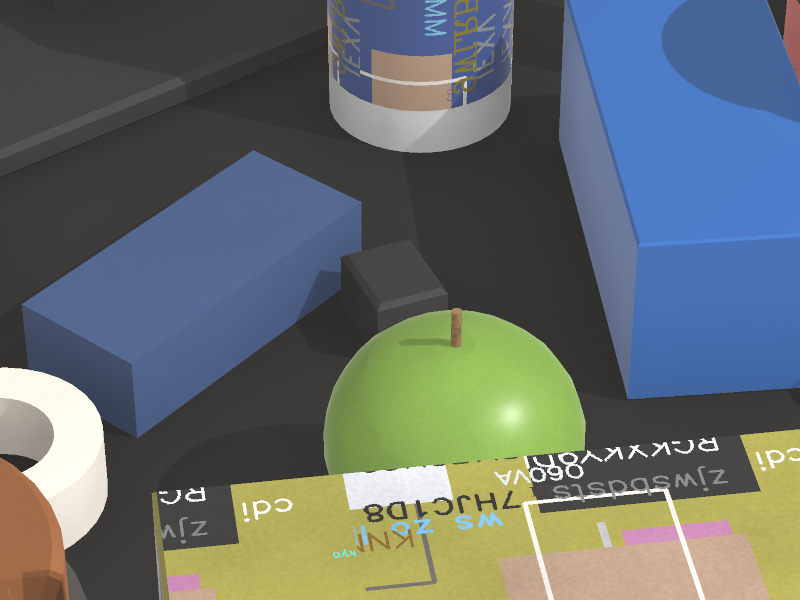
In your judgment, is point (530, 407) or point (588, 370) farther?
point (588, 370)

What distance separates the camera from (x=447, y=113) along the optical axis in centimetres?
83.6

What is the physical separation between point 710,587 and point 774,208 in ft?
0.96

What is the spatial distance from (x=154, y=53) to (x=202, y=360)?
15.3 cm

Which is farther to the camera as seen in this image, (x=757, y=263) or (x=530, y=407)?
(x=757, y=263)

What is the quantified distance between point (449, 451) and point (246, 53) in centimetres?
24.4

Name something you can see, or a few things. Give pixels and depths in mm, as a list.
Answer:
- block [193, 290]: 748 mm

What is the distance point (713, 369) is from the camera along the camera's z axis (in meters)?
0.75

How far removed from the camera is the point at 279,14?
34.88 inches

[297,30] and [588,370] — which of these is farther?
[297,30]

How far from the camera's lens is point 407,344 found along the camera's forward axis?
0.68 metres

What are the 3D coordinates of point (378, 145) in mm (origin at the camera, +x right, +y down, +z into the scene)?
(-6, -46, 845)

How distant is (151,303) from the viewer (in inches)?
29.27

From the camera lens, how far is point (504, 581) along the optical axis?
452mm

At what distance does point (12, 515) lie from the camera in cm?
49.5

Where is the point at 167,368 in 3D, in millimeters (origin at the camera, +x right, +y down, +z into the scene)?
(-61, 18, 737)

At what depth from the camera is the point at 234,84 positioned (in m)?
0.87

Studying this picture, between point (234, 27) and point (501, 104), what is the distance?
92 millimetres
